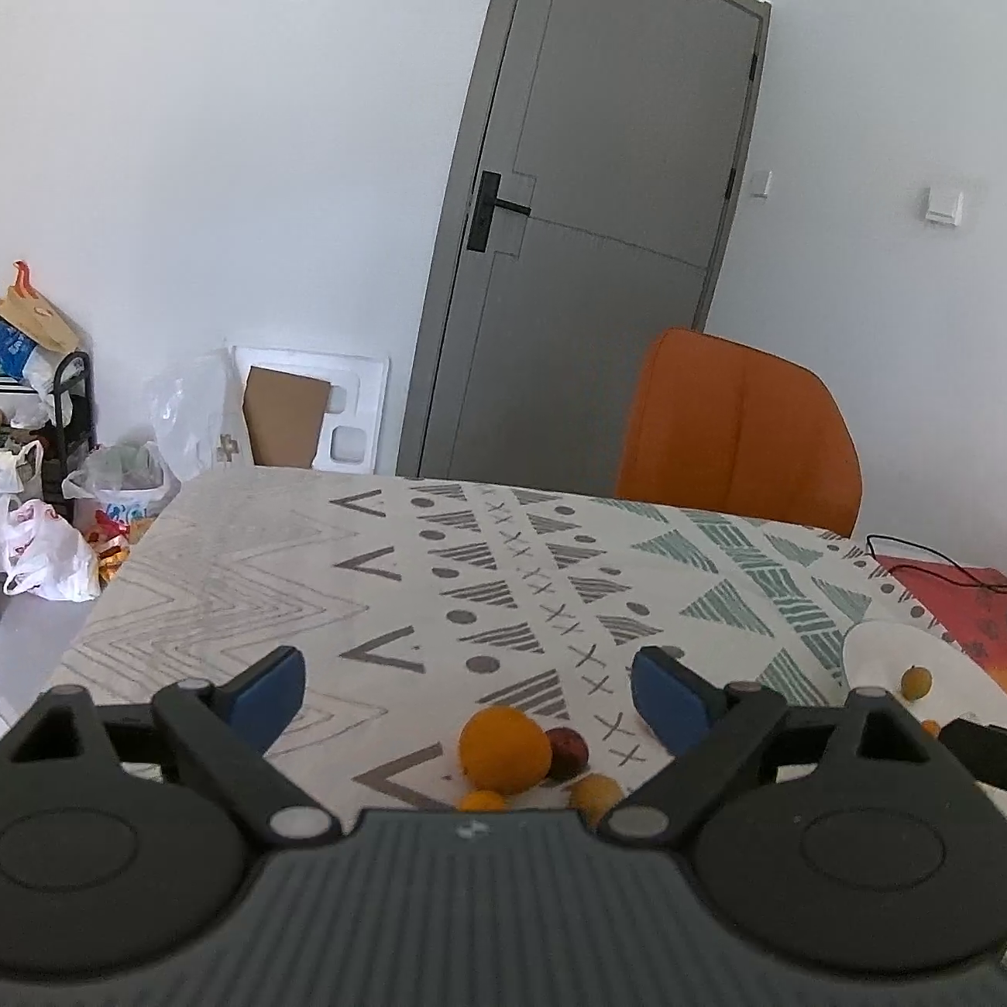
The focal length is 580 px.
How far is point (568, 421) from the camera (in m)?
1.763
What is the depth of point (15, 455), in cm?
112.1
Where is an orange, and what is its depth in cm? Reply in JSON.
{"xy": [504, 750], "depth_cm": 22.1}
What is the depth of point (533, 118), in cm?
131.6
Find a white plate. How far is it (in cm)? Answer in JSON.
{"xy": [878, 651], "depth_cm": 34.2}
